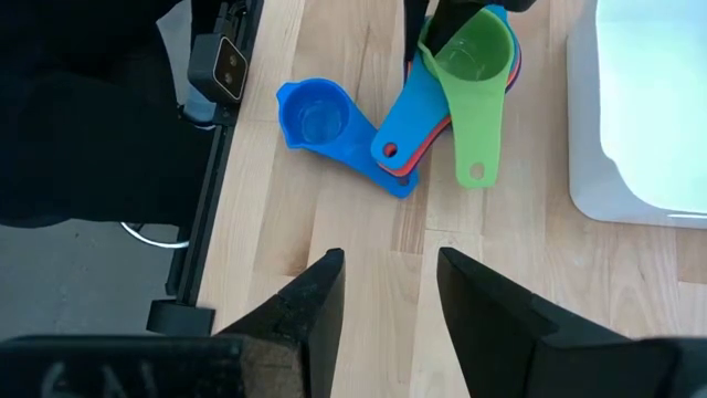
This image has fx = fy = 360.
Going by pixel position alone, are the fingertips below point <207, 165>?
Yes
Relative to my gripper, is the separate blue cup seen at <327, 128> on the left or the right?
Left
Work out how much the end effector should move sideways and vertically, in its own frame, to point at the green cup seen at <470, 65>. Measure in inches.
2.8 inches to the right and 2.2 inches up
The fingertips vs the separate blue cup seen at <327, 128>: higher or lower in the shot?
Lower
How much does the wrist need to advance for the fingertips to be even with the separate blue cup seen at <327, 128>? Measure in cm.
22.7 centimeters
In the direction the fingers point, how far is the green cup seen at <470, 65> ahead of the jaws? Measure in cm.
17.6 centimeters
